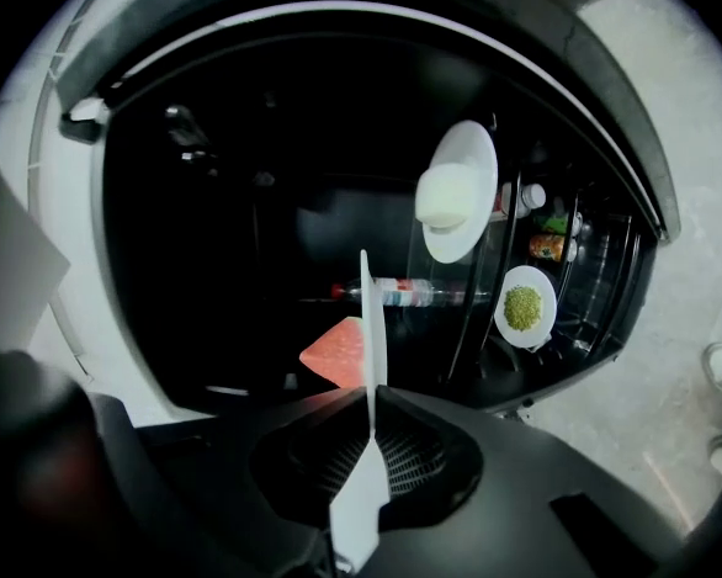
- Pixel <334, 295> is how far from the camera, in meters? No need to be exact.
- ~0.40 meters
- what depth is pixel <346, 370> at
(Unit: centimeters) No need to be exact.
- ~14 centimeters
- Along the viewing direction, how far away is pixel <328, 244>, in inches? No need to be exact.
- ~16 inches
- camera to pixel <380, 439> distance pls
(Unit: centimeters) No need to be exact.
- ~10 centimeters
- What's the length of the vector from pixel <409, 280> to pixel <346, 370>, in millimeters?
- ~301 millimeters
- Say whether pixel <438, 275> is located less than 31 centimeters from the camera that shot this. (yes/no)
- no
